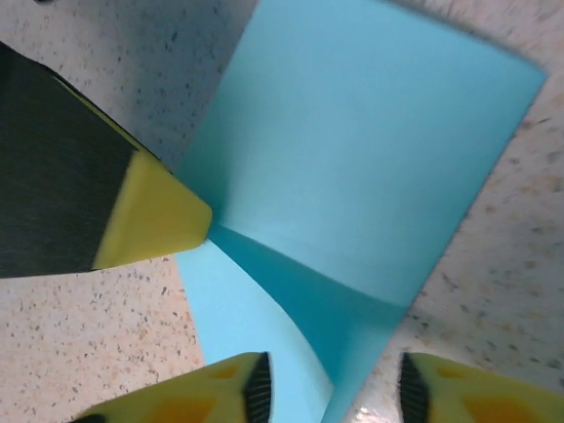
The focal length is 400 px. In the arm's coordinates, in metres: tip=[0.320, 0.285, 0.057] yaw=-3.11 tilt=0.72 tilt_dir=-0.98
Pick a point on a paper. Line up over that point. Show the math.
Paper: at (359, 158)
Going straight down, the gripper lands at: (395, 343)
Offset right in the image ≈ -0.011 m
Offset up in the image ≈ 0.065 m
Image right, in the arm's axes = (cos(yaw), sin(yaw)) = (cos(-3.11), sin(-3.11)) = (-1.000, -0.032)
Image up, in the arm's axes = (-sin(yaw), cos(yaw)) = (0.032, -1.000)
Move = offset right × image right + offset up × image up = -0.011 × (-1.000, -0.032) + 0.065 × (0.032, -1.000) = (0.013, -0.065) m
New position = tip + move = (0.320, 0.285) + (0.013, -0.065) = (0.333, 0.220) m
Distance to move = √(0.013² + (-0.065)²) = 0.066 m
Lined up before the move (within 0.02 m)? 0.066 ≥ 0.02, so no
